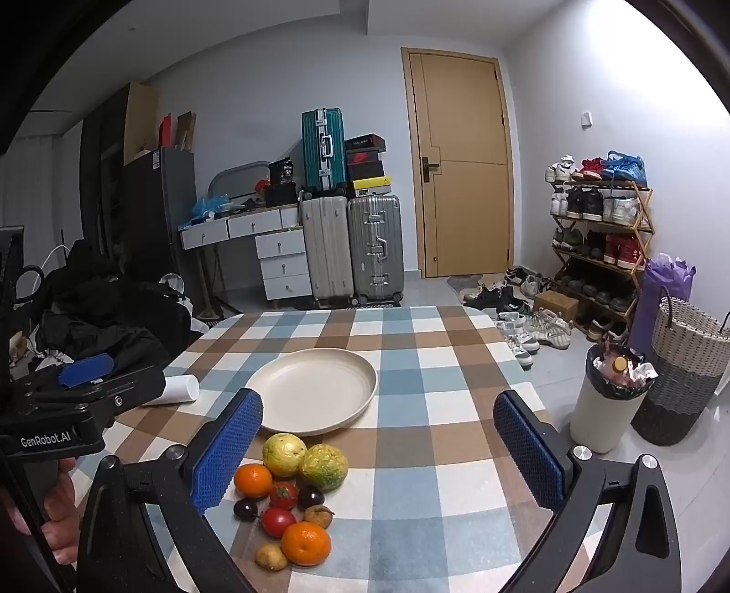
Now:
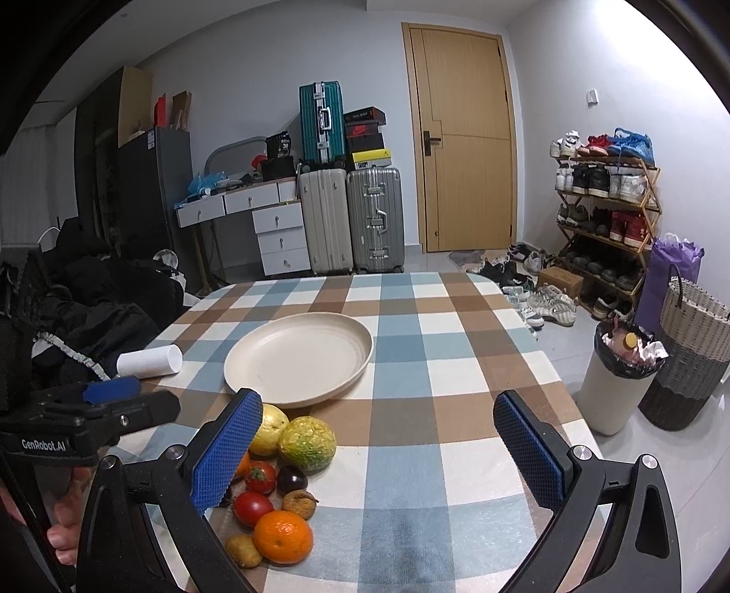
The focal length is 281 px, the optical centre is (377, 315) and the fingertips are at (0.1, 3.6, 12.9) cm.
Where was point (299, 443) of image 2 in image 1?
[318, 466]
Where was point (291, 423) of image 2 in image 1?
[310, 450]
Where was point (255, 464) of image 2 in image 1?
[280, 484]
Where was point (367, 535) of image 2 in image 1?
[375, 541]
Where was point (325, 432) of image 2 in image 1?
[339, 457]
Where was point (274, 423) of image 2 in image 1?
[295, 450]
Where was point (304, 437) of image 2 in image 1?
[322, 461]
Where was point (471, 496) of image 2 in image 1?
[462, 509]
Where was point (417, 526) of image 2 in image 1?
[417, 534]
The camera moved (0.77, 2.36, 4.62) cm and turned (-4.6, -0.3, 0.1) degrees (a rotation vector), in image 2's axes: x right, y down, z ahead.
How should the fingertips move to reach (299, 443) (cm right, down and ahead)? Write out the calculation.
Match in image 1: (318, 466)
Lens distortion: large, but it mostly cancels out here
Corrected for the turn = (318, 466) rotated by (4.6, 0.3, -0.1) degrees = (322, 438)
Parallax in x = 322 − 299 = 23 px
Pixels from centre = 322 − 377 = -55 px
Depth = (focal length × move right − pixels from centre × move ahead) ÷ parallax = (281 × 0.77 − (-55) × 4.62) ÷ 23 = (216.37 − (-254.1)) ÷ 23 = 470.47 ÷ 23 = 20.5 cm
Right of the camera ≈ -6.4 cm
Down from the camera ≈ 10.4 cm
Offset = (right, down, depth) − fingertips = (-6.4, 10.4, 20.5) − (0.1, 3.6, 12.9) = (-6.5, 6.8, 7.6) cm
Would the fingertips close on that exact spot? no
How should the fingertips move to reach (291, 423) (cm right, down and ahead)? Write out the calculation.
Match in image 1: (310, 450)
Lens distortion: large, but it mostly cancels out here
Corrected for the turn = (310, 450) rotated by (4.6, 0.3, -0.1) degrees = (314, 423)
Parallax in x = 314 − 291 = 23 px
Pixels from centre = 314 − 377 = -63 px
Depth = (focal length × move right − pixels from centre × move ahead) ÷ parallax = (281 × 0.77 − (-63) × 4.62) ÷ 23 = (216.37 − (-291.06)) ÷ 23 = 507.43 ÷ 23 = 22.1 cm
Right of the camera ≈ -7.4 cm
Down from the camera ≈ 9.3 cm
Offset = (right, down, depth) − fingertips = (-7.4, 9.3, 22.1) − (0.1, 3.6, 12.9) = (-7.5, 5.7, 9.2) cm
Would the fingertips close on that exact spot? no
